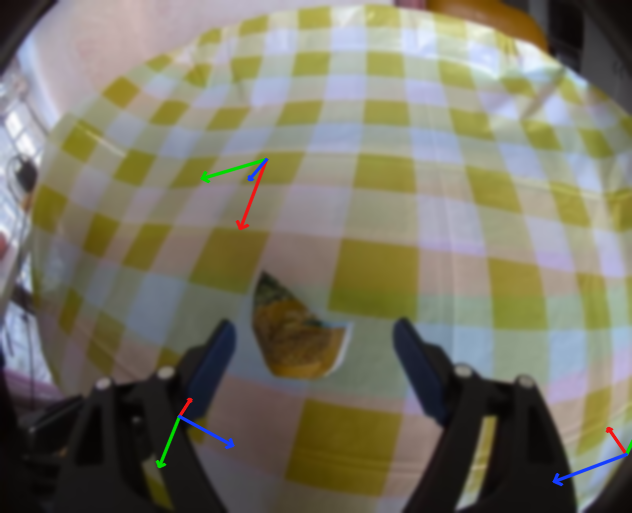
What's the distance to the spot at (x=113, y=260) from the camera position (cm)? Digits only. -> 21.0
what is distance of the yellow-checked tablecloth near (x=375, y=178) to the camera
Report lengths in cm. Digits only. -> 20.7
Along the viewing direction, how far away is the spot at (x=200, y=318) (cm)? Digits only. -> 15.9
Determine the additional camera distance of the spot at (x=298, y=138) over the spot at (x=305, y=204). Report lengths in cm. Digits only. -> 5.7
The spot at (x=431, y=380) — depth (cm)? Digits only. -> 7.1
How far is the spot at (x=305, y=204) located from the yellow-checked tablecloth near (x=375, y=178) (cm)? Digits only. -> 6.9
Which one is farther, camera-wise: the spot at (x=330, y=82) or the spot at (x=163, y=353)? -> spot at (x=330, y=82)
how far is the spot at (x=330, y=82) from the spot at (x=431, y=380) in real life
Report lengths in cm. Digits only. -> 36.4
